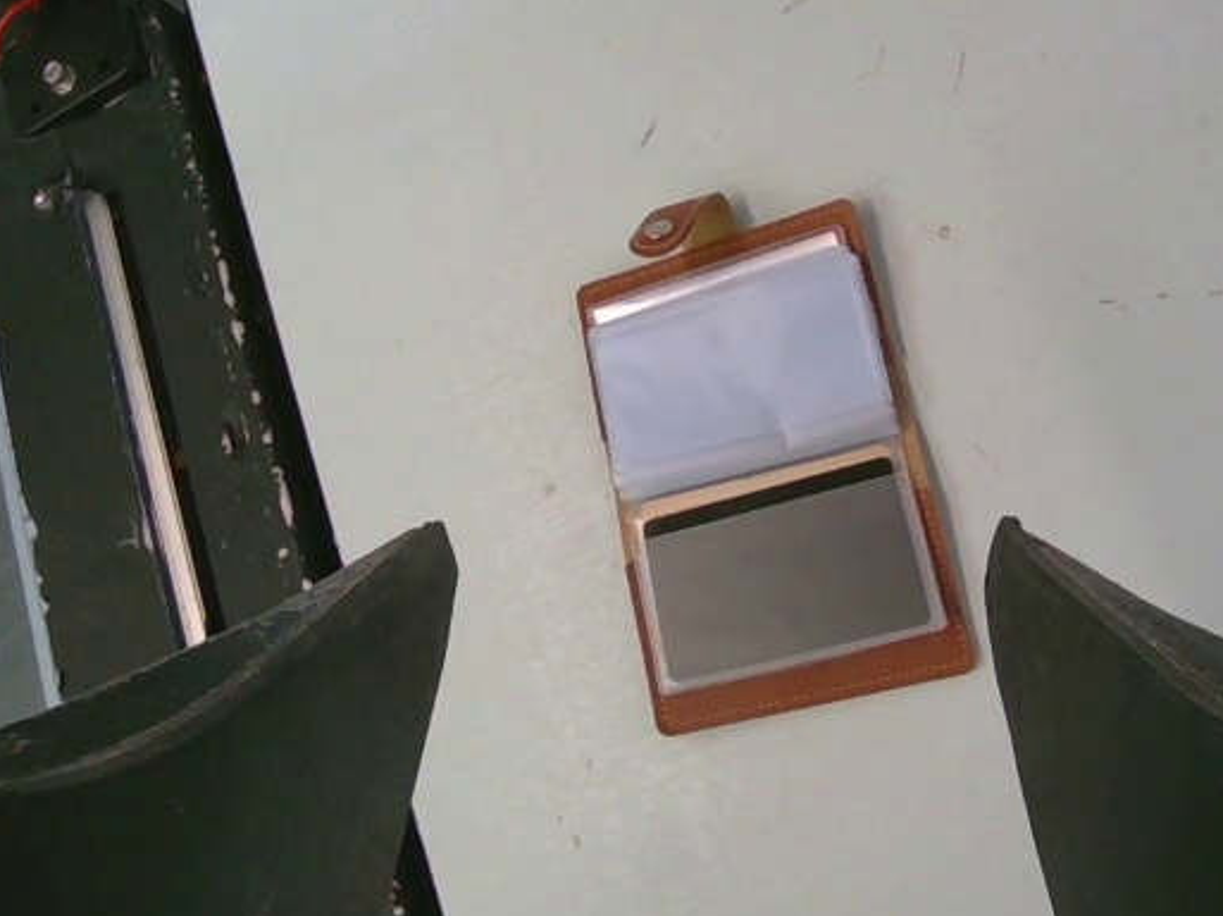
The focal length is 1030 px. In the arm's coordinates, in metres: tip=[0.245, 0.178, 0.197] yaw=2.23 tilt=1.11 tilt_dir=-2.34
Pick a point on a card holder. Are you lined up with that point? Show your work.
Card holder: at (790, 576)
Going straight down, the gripper lands at: (872, 602)
Error right in the picture ≈ -0.025 m
Error up in the picture ≈ 0.008 m
Picture right, in the arm's axes = (cos(yaw), sin(yaw)) = (cos(2.23), sin(2.23)) = (-0.612, 0.790)
Picture up, in the arm's axes = (-sin(yaw), cos(yaw)) = (-0.790, -0.612)
Move = error right · picture right + error up · picture up = -0.025 · (-0.612, 0.790) + 0.008 · (-0.790, -0.612) = (0.009, -0.025) m
Goal = tip + move = (0.245, 0.178) + (0.009, -0.025) = (0.254, 0.153) m
Length of the move = √(0.009² + (-0.025)²) = 0.027 m
Lined up (within 0.02 m)? 0.027 ≥ 0.02, so no
